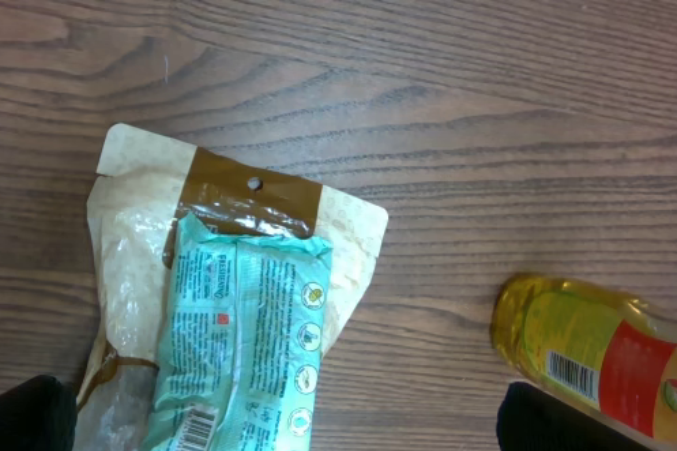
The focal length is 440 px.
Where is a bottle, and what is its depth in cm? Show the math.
Location: (610, 356)
Edges: (593, 409), (641, 301)
Apparent size = √((641 − 593)² + (409 − 301)²) = 118 px
True size ≈ 5.9 cm
Distance from the camera = focal length × true size / apparent size = 440 × 5.9 / 118 = 22.0 cm
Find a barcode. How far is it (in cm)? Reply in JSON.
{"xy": [574, 375], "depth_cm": 22.4}
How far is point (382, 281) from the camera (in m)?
0.256
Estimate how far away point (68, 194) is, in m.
0.221
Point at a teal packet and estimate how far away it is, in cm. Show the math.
Location: (226, 442)
Edges: (158, 351), (318, 369)
Apparent size = √((318 − 158)² + (369 − 351)²) = 161 px
True size ≈ 7.3 cm
Distance from the camera = focal length × true size / apparent size = 440 × 7.3 / 161 = 20.0 cm
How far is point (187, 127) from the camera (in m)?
0.226
